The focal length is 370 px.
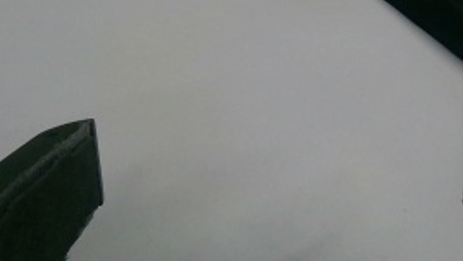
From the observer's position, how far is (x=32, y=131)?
177mm

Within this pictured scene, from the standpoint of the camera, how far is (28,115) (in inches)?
7.20

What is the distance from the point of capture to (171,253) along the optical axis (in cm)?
15.5

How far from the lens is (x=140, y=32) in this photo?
24.3 cm

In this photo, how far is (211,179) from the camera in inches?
7.18

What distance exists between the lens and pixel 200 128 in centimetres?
20.2

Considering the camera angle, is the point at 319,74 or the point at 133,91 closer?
the point at 133,91

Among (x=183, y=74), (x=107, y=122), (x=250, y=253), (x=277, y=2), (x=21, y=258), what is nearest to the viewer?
(x=21, y=258)

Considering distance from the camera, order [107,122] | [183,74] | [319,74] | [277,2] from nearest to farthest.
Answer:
1. [107,122]
2. [183,74]
3. [319,74]
4. [277,2]

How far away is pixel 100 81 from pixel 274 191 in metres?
0.11

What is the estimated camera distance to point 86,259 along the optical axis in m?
0.15

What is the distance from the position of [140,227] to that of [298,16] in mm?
219

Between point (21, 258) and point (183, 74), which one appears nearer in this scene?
point (21, 258)

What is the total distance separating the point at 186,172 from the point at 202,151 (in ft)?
0.05

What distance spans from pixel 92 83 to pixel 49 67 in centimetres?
2.5

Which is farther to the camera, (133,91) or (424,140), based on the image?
(424,140)

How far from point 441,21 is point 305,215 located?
25.9 cm

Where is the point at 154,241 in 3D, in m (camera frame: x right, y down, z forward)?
(-0.031, 0.045, 0.157)

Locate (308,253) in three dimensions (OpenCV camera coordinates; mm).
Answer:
(35, 55, 168)

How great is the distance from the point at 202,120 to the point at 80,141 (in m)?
0.12

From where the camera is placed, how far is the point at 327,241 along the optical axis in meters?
0.17

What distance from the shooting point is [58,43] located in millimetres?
219

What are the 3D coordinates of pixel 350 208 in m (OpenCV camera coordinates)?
(0.060, 0.040, 0.190)
